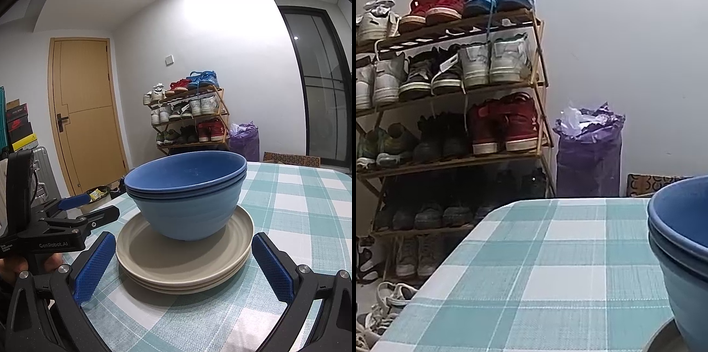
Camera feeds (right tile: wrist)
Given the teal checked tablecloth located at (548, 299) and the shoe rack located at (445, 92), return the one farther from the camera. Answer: The farther one is the shoe rack.
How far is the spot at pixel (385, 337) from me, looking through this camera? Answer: 0.281 metres from the camera.
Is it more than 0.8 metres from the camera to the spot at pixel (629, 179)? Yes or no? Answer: yes
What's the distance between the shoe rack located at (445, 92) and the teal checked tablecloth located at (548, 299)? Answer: About 0.901 metres, straight-line.
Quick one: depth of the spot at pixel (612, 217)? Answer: Maybe 0.525 metres.
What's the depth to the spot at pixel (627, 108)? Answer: Looks like 1.279 metres.
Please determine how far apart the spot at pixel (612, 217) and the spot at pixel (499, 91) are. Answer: The distance is about 0.768 metres.
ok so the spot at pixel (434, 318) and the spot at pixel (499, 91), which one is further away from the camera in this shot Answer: That's the spot at pixel (499, 91).
